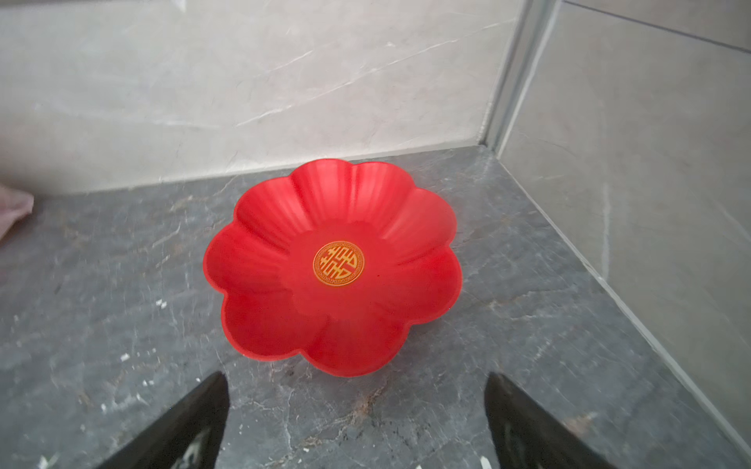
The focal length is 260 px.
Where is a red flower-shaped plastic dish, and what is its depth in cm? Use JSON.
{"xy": [284, 243], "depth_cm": 32.8}
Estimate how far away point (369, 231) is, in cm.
34.3
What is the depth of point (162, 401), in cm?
22.6
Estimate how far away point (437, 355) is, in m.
0.242
